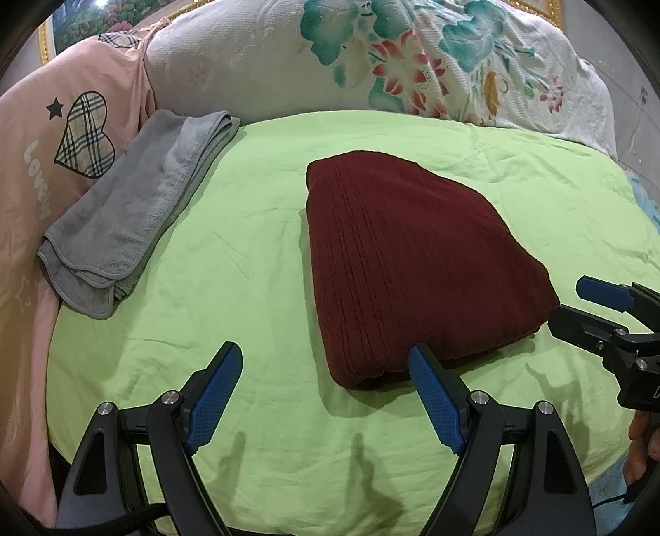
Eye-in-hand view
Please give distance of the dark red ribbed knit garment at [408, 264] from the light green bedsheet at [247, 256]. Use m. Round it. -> Roughly 0.22 metres.
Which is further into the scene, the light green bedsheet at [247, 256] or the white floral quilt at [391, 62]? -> The white floral quilt is the farther one.
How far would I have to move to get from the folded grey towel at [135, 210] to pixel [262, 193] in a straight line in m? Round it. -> 0.23 metres or so.
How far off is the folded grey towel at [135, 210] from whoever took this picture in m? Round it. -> Close to 0.34 metres.
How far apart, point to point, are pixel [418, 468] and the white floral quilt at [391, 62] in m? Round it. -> The distance is about 0.77 metres.
